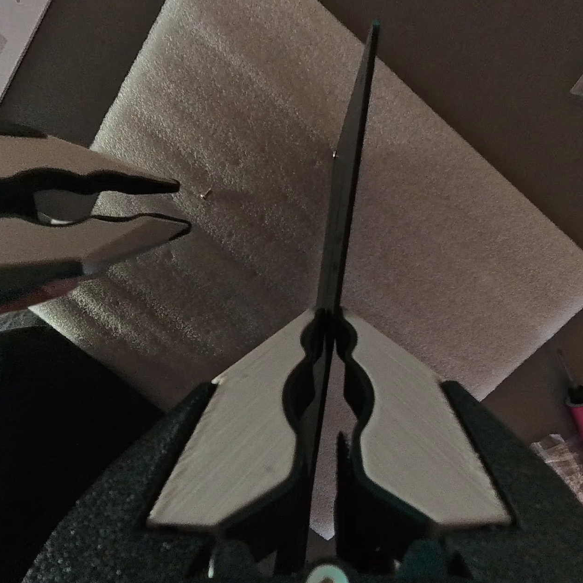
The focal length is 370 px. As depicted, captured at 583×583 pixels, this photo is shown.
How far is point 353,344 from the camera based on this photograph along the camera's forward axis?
110 millimetres

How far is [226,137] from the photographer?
0.856 ft

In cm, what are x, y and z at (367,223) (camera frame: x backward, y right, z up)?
(-24.7, 5.0, 4.1)

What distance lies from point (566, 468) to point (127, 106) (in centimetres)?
38.8

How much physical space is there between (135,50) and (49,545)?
286 millimetres

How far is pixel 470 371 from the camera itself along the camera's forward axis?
0.242 metres

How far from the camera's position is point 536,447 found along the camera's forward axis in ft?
0.781

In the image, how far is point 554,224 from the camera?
0.732 feet

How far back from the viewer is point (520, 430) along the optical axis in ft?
0.787

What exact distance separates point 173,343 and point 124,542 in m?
0.236

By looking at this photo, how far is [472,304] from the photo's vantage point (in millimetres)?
238

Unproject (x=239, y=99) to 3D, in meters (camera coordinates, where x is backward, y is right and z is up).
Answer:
(-0.257, -0.030, 0.114)

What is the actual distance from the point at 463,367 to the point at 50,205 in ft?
0.969

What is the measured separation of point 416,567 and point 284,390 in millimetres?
49

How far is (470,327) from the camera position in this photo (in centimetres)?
23.9

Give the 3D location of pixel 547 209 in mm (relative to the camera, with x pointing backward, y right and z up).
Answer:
(-224, 158, 49)

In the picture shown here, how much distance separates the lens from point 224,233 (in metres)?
0.269
